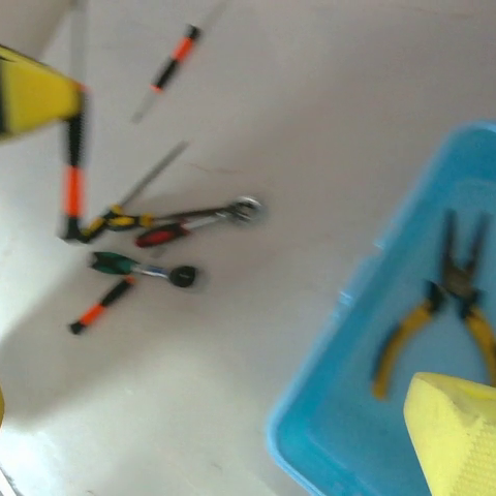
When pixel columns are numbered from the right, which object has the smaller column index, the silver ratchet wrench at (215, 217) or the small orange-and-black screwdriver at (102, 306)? the silver ratchet wrench
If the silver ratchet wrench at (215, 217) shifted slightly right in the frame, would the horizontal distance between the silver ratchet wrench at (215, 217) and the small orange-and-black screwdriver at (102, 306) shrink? no
